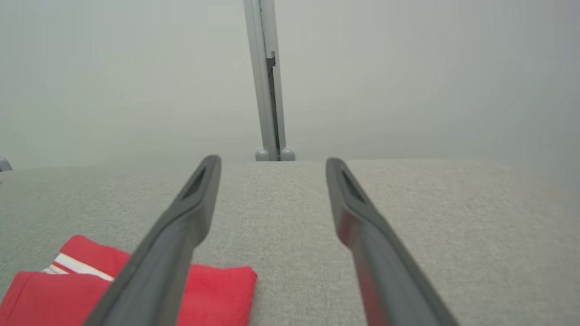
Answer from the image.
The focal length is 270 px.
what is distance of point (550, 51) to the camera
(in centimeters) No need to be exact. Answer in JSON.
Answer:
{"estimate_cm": 54}
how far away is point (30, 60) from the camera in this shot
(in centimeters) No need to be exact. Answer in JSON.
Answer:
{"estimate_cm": 67}
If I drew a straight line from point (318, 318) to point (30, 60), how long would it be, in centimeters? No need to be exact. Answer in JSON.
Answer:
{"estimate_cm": 96}
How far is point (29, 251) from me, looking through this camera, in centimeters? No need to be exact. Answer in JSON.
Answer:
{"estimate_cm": 28}
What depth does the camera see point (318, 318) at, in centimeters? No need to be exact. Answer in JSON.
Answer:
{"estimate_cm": 21}
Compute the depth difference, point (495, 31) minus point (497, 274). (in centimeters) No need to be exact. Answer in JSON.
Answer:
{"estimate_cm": 30}
